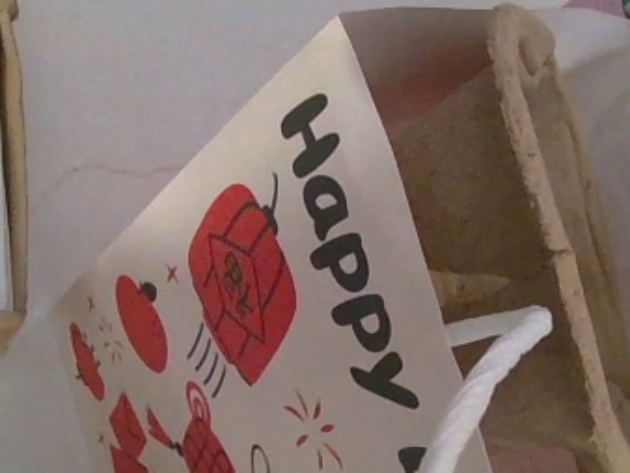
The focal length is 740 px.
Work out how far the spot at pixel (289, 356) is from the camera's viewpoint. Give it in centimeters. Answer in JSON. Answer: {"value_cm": 19.0}
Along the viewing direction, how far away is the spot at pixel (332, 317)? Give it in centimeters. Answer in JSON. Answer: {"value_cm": 17.2}
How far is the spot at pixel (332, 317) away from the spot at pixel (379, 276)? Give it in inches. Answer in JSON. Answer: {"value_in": 0.9}
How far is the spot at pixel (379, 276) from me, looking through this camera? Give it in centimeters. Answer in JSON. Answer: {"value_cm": 15.5}
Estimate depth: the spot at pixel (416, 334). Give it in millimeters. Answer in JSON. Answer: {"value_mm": 146}
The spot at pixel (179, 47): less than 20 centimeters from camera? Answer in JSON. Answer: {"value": false}
